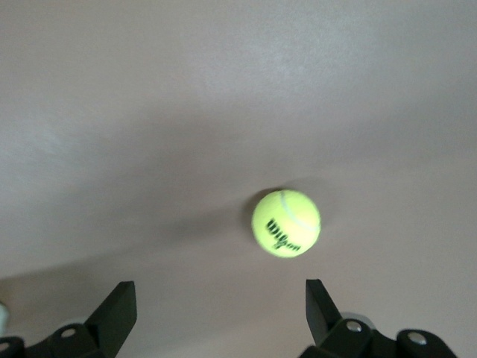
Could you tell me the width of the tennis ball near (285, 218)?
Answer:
6.6 centimetres
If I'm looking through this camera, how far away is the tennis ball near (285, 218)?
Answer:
26.8 centimetres
